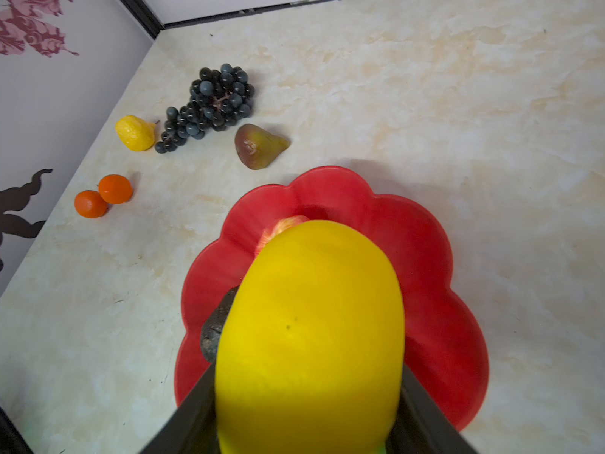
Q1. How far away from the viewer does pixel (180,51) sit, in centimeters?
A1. I'd estimate 53 cm.

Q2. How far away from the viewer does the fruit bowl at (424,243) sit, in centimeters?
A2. I'd estimate 20 cm.

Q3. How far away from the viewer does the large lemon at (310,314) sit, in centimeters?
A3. I'd estimate 7 cm.

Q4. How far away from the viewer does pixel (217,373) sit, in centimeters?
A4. I'd estimate 8 cm.

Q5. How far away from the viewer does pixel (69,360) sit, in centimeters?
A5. I'd estimate 36 cm.

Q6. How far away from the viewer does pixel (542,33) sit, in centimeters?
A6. I'd estimate 26 cm.

